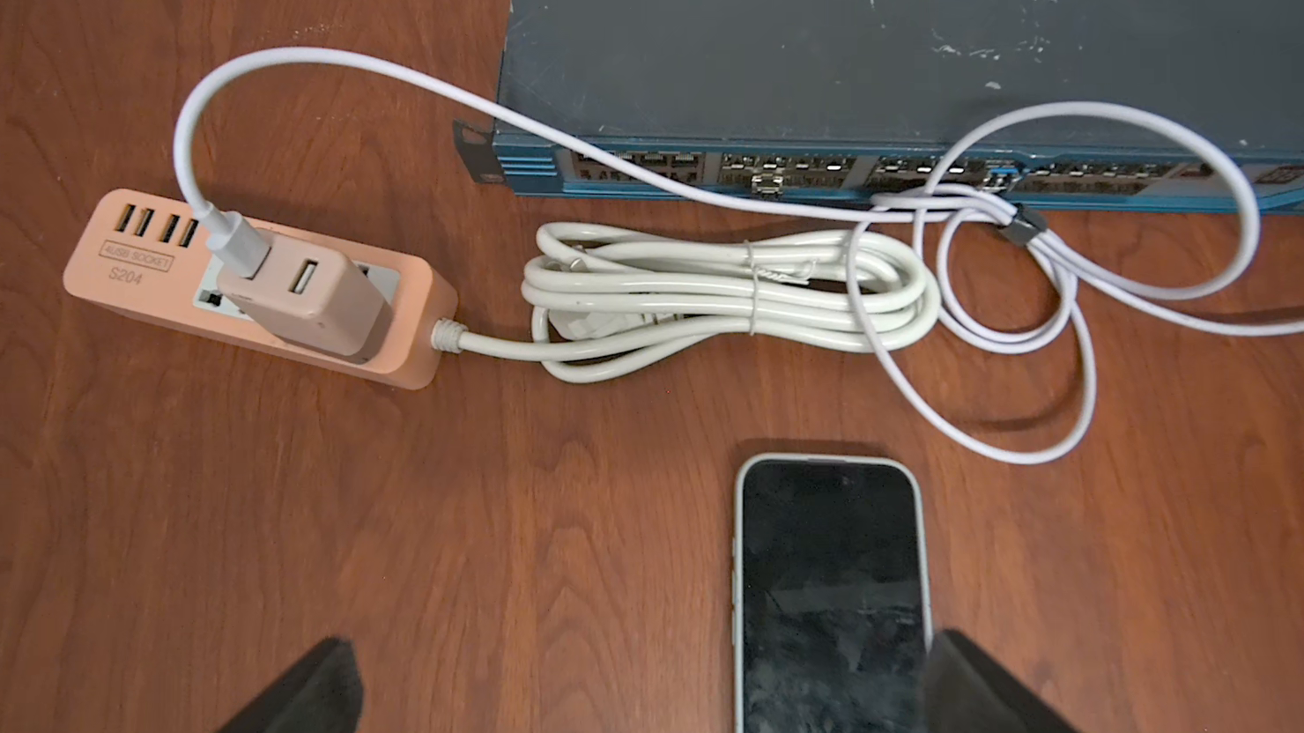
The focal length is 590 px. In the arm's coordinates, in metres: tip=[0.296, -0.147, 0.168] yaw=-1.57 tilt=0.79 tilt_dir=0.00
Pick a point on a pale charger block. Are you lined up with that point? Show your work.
Pale charger block: pixel (314, 303)
Spot straight below the gripper: (649, 576)
Offset right in the picture ≈ -0.111 m
Offset up in the picture ≈ 0.085 m
Picture right, in the arm's axes = (cos(yaw), sin(yaw)) = (cos(-1.57), sin(-1.57)) = (0.001, -1.000)
Picture up, in the arm's axes = (-sin(yaw), cos(yaw)) = (1.000, 0.001)
Move = offset right × picture right + offset up × picture up = -0.111 × (0.001, -1.000) + 0.085 × (1.000, 0.001) = (0.085, 0.111) m
Goal = tip + move = (0.296, -0.147) + (0.085, 0.111) = (0.381, -0.036) m
Length of the move = √(0.085² + 0.111²) = 0.140 m
Lined up (within 0.02 m)? 0.140 ≥ 0.02, so no
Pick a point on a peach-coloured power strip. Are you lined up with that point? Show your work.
Peach-coloured power strip: pixel (133, 268)
Spot straight below the gripper: (649, 576)
Offset right in the picture ≈ -0.219 m
Offset up in the picture ≈ 0.118 m
Picture right, in the arm's axes = (cos(yaw), sin(yaw)) = (cos(-1.57), sin(-1.57)) = (0.001, -1.000)
Picture up, in the arm's axes = (-sin(yaw), cos(yaw)) = (1.000, 0.001)
Move = offset right × picture right + offset up × picture up = -0.219 × (0.001, -1.000) + 0.118 × (1.000, 0.001) = (0.118, 0.219) m
Goal = tip + move = (0.296, -0.147) + (0.118, 0.219) = (0.414, 0.072) m
Length of the move = √(0.118² + 0.219²) = 0.249 m
Lined up (within 0.02 m)? 0.249 ≥ 0.02, so no
